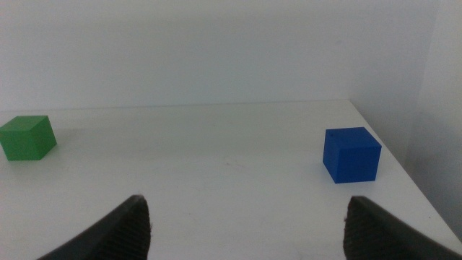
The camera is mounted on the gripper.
How wide do my fingers need to spread to hold the blue cube?
A: 3.9 cm
B: 6.9 cm
C: 12.2 cm
D: 21.8 cm
B
